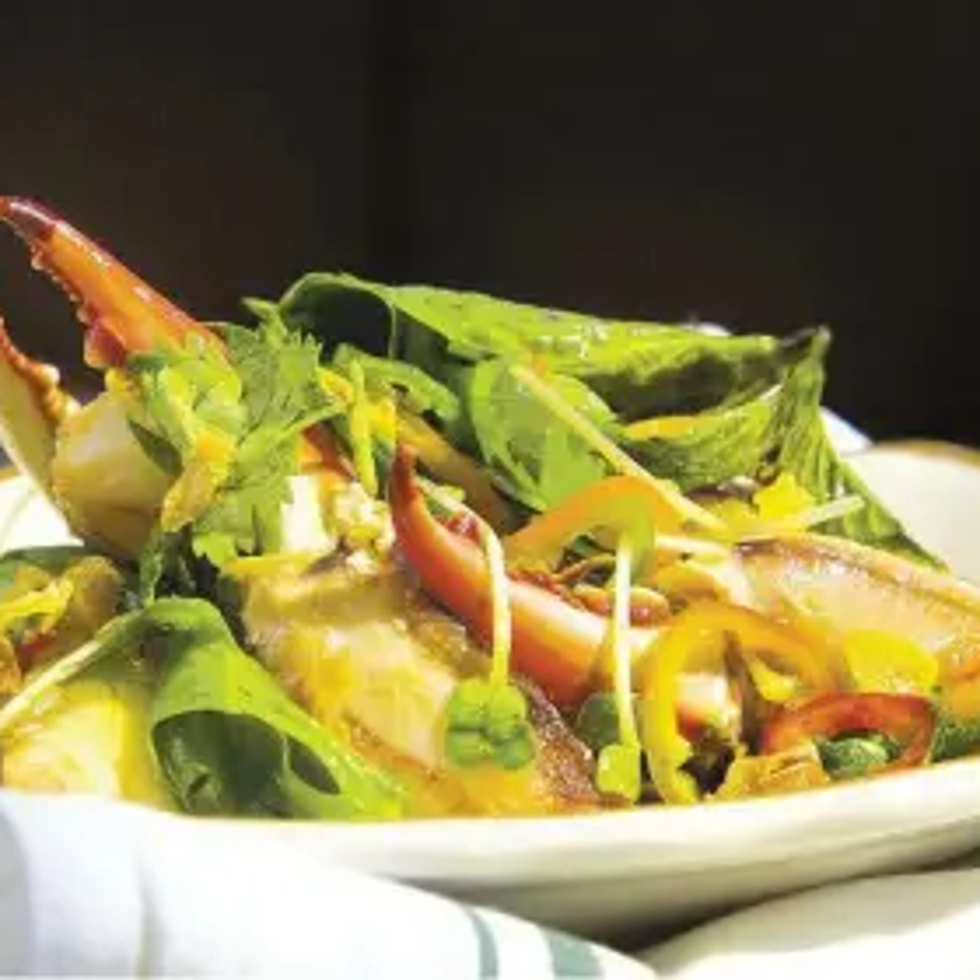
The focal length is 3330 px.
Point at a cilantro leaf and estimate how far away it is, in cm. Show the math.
Pixel: (225, 442)
Endpoints: (148, 600), (271, 316)
Size in the image = sqrt((271 - 148)^2 + (600 - 316)^2) = 309 px
Real size: about 4.6 cm
Distance from the camera = focal length * real size / size in the image = 3330 * 4.6 / 309 = 49.6 cm
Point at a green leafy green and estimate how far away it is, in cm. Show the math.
Pixel: (607, 393)
Endpoints: (278, 302), (936, 561)
Size in the image = sqrt((936 - 278)^2 + (561 - 302)^2) = 707 px
Real size: about 11.9 cm
Distance from the camera = focal length * real size / size in the image = 3330 * 11.9 / 707 = 56.0 cm
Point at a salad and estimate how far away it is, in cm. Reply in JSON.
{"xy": [421, 579], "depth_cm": 48.4}
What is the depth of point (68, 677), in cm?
47.8
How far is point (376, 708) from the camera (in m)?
0.47
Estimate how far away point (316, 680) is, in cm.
47.5
